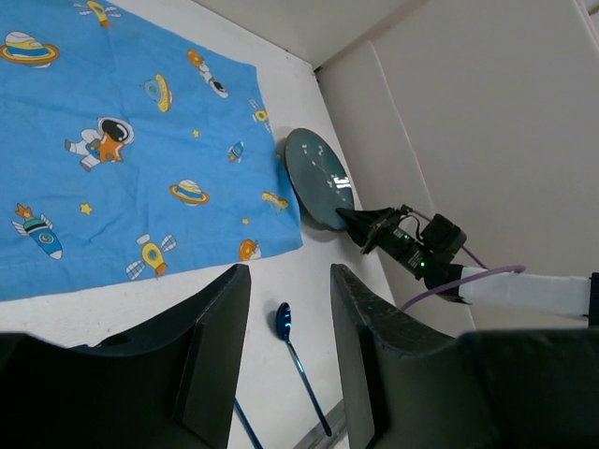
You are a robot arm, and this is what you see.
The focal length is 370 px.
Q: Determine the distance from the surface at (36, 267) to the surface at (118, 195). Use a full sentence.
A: distance from the surface at (36, 267) to the surface at (118, 195) is roughly 11.0 cm
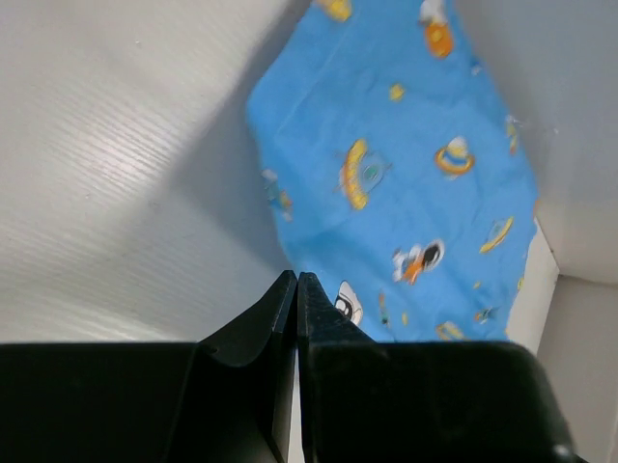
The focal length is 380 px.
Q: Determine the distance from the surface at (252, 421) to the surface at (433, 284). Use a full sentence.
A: distance from the surface at (252, 421) to the surface at (433, 284) is roughly 35.2 cm
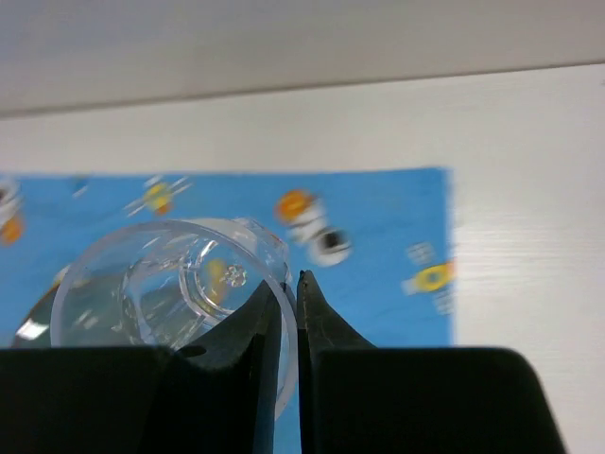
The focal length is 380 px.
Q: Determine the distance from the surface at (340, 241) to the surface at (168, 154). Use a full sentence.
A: distance from the surface at (340, 241) to the surface at (168, 154) is roughly 20.6 cm
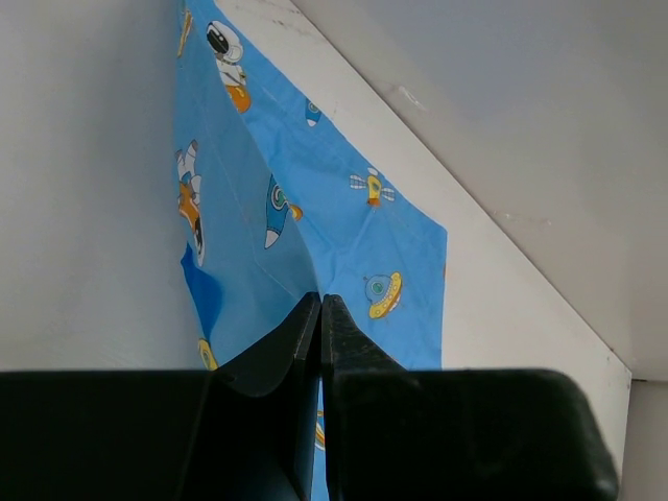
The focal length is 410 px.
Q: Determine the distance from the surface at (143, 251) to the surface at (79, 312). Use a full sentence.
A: distance from the surface at (143, 251) to the surface at (79, 312) is roughly 5.7 cm
